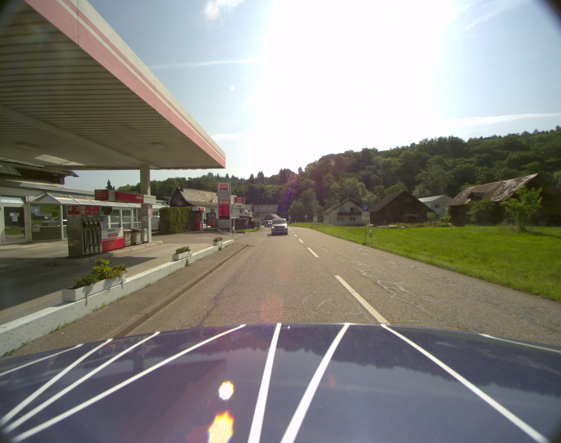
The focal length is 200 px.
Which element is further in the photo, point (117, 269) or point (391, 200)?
point (391, 200)

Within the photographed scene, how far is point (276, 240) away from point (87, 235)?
12.2m

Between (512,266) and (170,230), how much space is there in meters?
21.8

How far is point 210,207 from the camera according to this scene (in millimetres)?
48404

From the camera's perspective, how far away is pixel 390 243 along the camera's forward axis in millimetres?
15490

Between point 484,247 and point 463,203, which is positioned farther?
point 463,203

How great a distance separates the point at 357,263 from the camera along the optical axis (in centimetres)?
878

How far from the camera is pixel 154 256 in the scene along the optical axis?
906 centimetres

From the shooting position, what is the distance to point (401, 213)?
41.5m

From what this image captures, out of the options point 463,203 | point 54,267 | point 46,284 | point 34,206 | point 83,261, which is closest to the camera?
point 46,284

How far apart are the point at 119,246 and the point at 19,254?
5350mm

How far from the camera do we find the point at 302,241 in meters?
19.0

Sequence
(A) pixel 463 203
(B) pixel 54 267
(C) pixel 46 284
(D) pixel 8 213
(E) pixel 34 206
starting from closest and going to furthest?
1. (C) pixel 46 284
2. (B) pixel 54 267
3. (D) pixel 8 213
4. (E) pixel 34 206
5. (A) pixel 463 203

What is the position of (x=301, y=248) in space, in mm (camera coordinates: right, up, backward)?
(1436, -1839, -13754)

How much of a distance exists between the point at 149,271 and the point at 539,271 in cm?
1360

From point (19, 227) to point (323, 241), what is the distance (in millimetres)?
20540

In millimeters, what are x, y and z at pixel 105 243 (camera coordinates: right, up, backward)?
(-7277, -911, -8365)

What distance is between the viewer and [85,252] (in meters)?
7.45

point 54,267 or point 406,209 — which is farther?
point 406,209

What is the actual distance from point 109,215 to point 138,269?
11.4 ft

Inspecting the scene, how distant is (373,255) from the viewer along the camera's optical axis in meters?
10.9

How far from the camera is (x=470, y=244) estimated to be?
46.4 feet

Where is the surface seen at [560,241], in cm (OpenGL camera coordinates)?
(1980, -141, -1439)
